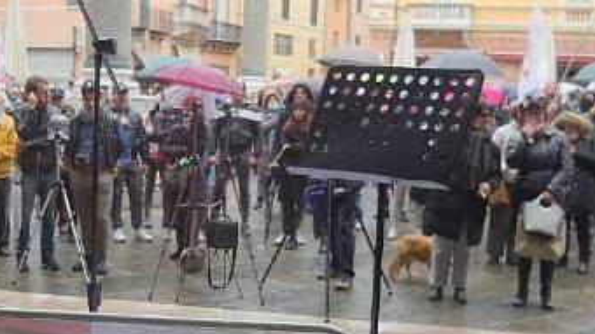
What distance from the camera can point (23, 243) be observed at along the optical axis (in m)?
7.60

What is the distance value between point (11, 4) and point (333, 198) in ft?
30.3

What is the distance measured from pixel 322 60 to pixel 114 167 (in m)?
5.01

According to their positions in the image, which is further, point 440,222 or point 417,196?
point 417,196

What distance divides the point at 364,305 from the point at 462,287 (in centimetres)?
86

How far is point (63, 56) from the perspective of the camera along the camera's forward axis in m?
31.1

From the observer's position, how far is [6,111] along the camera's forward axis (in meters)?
8.50

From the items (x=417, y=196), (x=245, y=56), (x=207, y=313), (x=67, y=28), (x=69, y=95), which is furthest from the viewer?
(x=67, y=28)

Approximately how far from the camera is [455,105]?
358cm

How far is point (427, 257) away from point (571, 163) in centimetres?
141

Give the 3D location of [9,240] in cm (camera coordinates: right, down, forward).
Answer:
(-280, 71, 839)

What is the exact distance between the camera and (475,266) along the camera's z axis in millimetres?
8775

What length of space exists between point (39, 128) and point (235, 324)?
5.83 meters

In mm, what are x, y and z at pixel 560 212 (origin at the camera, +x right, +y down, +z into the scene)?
(1963, 348, 6998)

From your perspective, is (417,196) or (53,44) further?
(53,44)

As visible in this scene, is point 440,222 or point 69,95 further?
point 69,95

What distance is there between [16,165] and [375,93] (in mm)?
5595

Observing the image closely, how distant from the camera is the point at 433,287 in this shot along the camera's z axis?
7.32m

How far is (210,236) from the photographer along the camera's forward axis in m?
7.00

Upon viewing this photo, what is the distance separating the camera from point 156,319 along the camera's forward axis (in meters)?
2.32

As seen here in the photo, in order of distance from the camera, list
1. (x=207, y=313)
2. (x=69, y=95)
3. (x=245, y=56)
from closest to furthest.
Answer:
(x=207, y=313)
(x=69, y=95)
(x=245, y=56)

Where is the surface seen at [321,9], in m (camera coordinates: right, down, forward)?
(1.17, -8.35, 48.01)

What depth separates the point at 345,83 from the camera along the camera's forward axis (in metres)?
3.79
